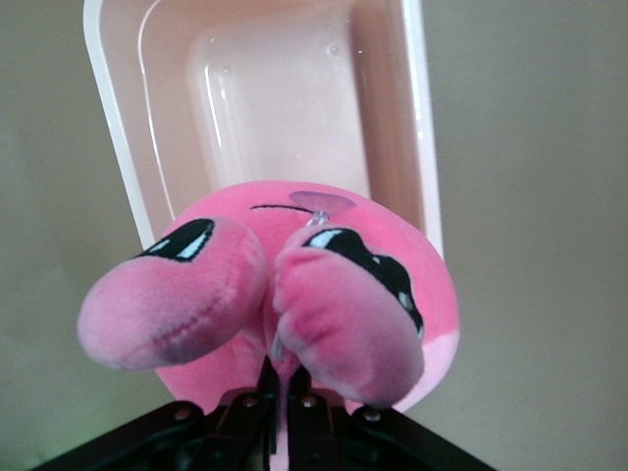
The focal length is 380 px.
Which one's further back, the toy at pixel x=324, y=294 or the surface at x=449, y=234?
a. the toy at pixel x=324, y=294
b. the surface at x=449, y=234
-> b
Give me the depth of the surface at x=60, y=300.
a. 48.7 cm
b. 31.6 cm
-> a
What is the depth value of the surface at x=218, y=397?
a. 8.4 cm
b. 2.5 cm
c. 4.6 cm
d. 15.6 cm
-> d
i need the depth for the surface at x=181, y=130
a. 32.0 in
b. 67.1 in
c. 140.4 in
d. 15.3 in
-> d
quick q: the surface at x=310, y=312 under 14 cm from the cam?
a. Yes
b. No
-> a
